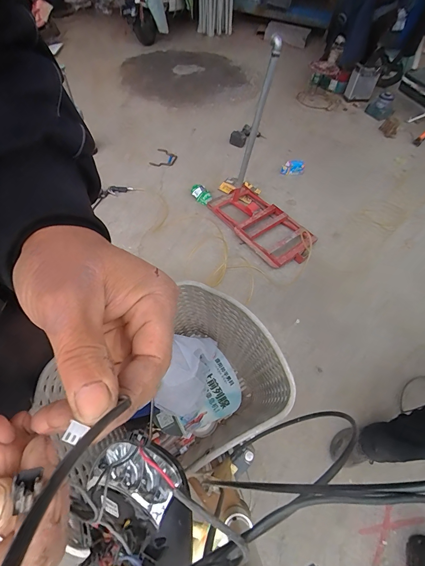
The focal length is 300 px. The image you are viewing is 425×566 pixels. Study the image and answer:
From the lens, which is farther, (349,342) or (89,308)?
(349,342)

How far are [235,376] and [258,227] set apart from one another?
116.1 centimetres

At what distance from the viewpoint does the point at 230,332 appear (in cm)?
61.5

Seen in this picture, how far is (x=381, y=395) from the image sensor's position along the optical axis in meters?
1.201

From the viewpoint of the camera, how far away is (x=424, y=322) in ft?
4.682

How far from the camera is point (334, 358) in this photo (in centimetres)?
129.2

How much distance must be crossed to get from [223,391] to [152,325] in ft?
1.605

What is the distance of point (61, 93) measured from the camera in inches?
9.81

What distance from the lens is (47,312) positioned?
141 millimetres

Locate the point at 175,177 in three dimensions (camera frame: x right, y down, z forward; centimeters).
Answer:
(-23.7, -68.2, 194.2)

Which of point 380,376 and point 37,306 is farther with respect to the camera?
point 380,376

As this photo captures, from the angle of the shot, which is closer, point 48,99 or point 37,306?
point 37,306

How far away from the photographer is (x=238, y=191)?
1.711 metres

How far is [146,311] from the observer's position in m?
0.160

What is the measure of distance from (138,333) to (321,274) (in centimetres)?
150.6

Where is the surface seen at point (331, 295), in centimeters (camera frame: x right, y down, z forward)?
(58.8, 6.0, 147.9)

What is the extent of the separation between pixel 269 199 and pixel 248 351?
1.453m

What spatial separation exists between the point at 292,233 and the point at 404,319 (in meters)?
0.684

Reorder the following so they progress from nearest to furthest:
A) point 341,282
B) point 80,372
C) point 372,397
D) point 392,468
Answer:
point 80,372
point 392,468
point 372,397
point 341,282

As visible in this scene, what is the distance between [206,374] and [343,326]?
1004mm

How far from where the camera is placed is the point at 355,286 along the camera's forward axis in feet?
5.026

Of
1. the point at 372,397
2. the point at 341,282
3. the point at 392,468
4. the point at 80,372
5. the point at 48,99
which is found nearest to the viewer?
the point at 80,372

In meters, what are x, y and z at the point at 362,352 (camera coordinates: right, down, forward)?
(0.671, 0.312, 1.338)
